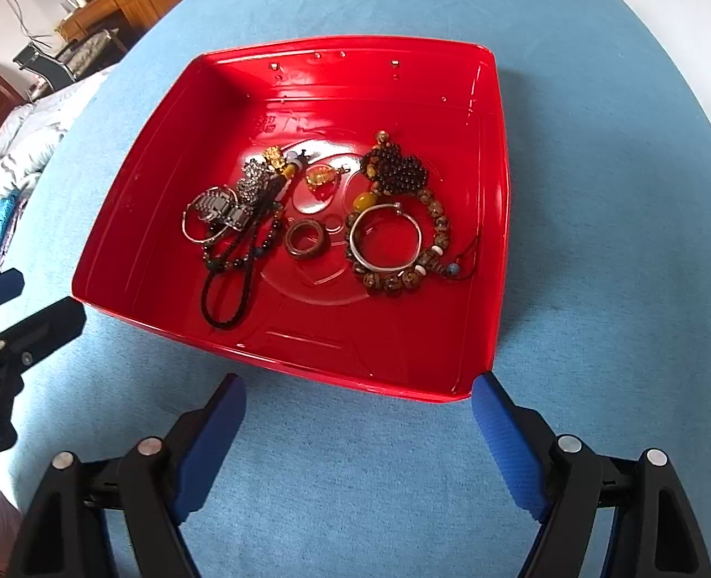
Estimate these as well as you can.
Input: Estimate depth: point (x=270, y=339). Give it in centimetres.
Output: 20.4 centimetres
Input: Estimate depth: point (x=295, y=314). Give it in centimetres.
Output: 20.7 centimetres
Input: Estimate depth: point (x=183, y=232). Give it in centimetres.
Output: 23.8 centimetres
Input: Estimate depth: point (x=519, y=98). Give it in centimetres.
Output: 24.4 centimetres
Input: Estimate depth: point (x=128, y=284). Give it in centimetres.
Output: 21.7 centimetres
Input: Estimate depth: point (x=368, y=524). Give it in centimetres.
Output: 16.1 centimetres
